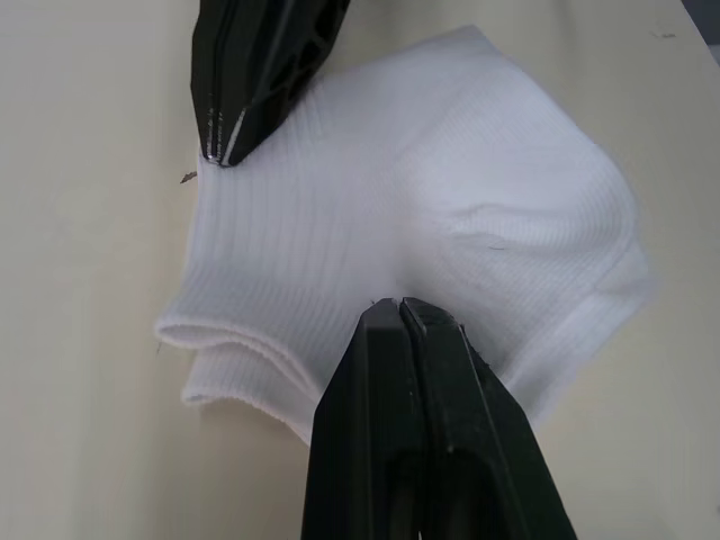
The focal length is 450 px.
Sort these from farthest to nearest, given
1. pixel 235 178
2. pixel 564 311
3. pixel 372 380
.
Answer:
1. pixel 235 178
2. pixel 564 311
3. pixel 372 380

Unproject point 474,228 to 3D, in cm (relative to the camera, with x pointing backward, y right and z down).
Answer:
(-10.0, 2.5, -0.9)

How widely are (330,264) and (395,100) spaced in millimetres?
51

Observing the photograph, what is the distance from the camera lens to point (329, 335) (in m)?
0.091

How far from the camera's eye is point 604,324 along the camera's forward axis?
0.084m

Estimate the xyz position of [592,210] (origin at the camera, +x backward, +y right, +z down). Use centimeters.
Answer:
(-9.5, 5.0, -1.3)

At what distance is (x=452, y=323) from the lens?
2.93 inches

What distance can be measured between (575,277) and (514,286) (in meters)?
0.012

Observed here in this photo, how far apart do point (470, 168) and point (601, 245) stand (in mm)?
35

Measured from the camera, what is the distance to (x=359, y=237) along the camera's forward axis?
0.104 meters

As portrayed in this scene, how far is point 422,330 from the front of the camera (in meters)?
0.072

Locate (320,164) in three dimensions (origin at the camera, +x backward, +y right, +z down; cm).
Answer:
(-11.3, -1.1, -2.7)

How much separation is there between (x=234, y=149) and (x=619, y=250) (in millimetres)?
91

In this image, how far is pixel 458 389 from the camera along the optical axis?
62 millimetres

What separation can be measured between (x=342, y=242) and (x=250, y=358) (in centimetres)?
3.3

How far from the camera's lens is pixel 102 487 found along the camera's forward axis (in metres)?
0.099

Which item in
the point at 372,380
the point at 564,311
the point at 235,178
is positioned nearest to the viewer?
the point at 372,380

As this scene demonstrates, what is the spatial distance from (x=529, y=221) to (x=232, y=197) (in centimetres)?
7.0

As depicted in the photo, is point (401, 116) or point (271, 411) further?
point (401, 116)

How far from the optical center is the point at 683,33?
5.70 inches

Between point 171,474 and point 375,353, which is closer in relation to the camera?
point 375,353

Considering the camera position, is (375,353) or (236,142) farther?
(236,142)

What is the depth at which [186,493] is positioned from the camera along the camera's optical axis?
0.094 m
